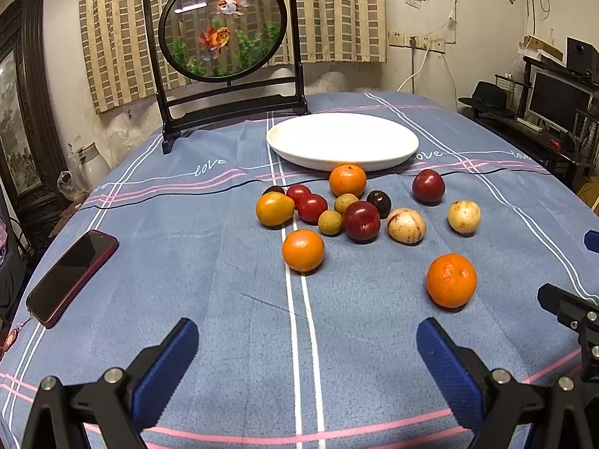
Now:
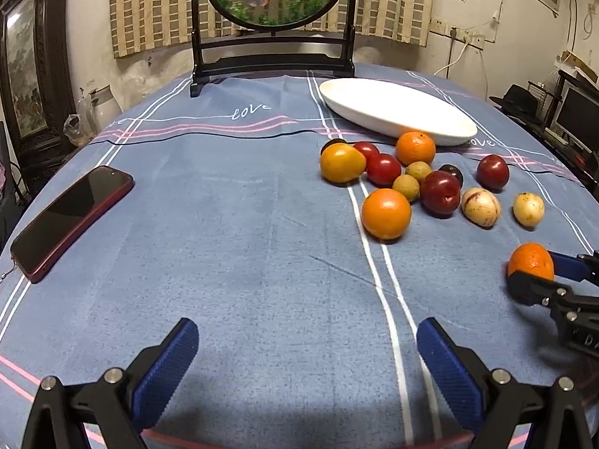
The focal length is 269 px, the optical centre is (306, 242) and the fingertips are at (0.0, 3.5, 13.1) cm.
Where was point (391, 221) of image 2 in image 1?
[303, 258]
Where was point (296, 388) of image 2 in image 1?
[222, 389]
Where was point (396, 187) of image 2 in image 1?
[320, 223]
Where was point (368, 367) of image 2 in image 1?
[274, 374]
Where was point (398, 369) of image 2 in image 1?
[295, 375]
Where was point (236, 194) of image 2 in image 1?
[192, 247]
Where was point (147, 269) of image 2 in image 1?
[129, 313]
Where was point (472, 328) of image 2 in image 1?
[376, 341]
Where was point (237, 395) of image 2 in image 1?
[186, 395]
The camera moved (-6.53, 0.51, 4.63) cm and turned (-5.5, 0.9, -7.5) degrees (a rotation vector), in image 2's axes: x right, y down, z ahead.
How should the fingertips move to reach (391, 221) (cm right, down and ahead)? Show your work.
In image 1: (303, 258)
Lens distortion: small
With the camera's turn undone = (303, 258) rotated by (5.5, -0.9, 7.5) degrees = (298, 231)
Disparity in x = 298 − 391 = -93 px
Pixels from centre = 298 − 306 = -8 px
Depth = (focal length × move right − pixels from centre × move ahead) ÷ disparity = (269 × (-6.53) − (-8) × 4.63) ÷ (-93) = (-1756.57 − (-37.04)) ÷ (-93) = -1719.53 ÷ (-93) = 18.5 cm
Right of the camera ≈ 6.1 cm
Down from the camera ≈ -1.5 cm
From the fingertips = (right, down, depth) − fingertips = (6.1, -1.5, 18.5) − (0.0, 3.5, 13.1) = (6.1, -5.0, 5.4) cm
Between the fingers? no
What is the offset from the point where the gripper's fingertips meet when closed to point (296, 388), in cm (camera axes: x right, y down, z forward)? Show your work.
In image 1: (222, 389)
Lens distortion: too large to triangulate
Depth ≈ 11.5 cm
Right of the camera ≈ -0.5 cm
Down from the camera ≈ 7.0 cm
From the fingertips = (right, down, depth) − fingertips = (-0.5, 7.0, 11.5) − (0.0, 3.5, 13.1) = (-0.5, 3.5, -1.6) cm
Between the fingers? no
